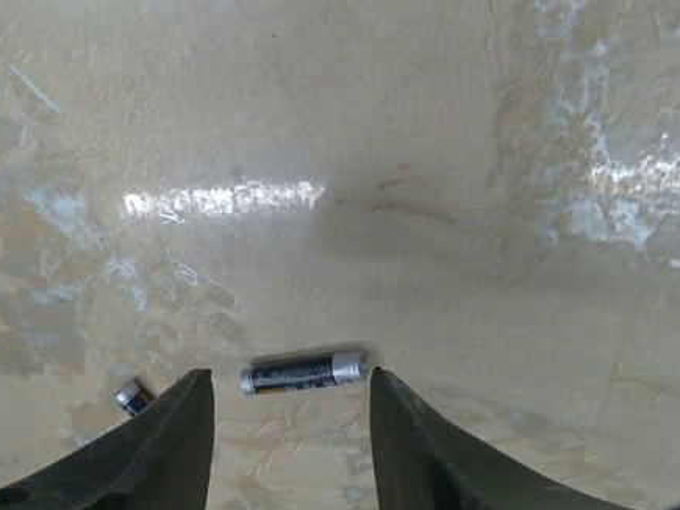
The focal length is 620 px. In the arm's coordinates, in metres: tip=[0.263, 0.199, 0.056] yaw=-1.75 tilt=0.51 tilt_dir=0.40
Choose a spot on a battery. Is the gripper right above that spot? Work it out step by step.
Battery: at (332, 369)
Spot straight below the gripper: (338, 302)
Error right in the image ~ -0.001 m
Error up in the image ~ -0.023 m
Image right, in the arm's axes = (cos(yaw), sin(yaw)) = (cos(-1.75), sin(-1.75)) = (-0.178, -0.984)
Image up, in the arm's axes = (-sin(yaw), cos(yaw)) = (0.984, -0.178)
Move = error right * image right + error up * image up = -0.001 * (-0.178, -0.984) + (-0.023) * (0.984, -0.178) = (-0.022, 0.005) m
Goal = tip + move = (0.263, 0.199) + (-0.022, 0.005) = (0.241, 0.204) m
Length of the move = sqrt((-0.022)**2 + 0.005**2) = 0.023 m
Lined up (within 0.02 m)? 0.023 >= 0.02, so no
